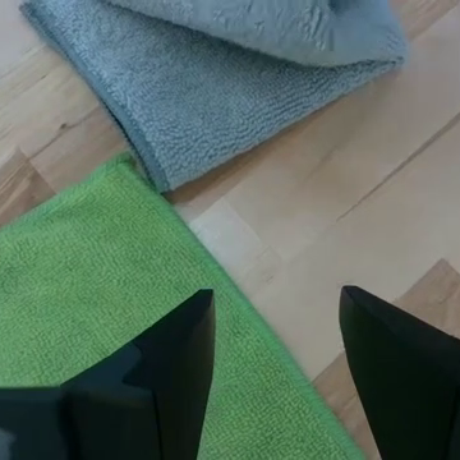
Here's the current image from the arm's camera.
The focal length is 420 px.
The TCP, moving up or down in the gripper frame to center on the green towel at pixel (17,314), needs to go 3.9 centimetres down.
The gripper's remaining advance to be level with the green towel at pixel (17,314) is 6.0 centimetres.
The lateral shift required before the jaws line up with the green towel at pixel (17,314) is 10.7 centimetres left.
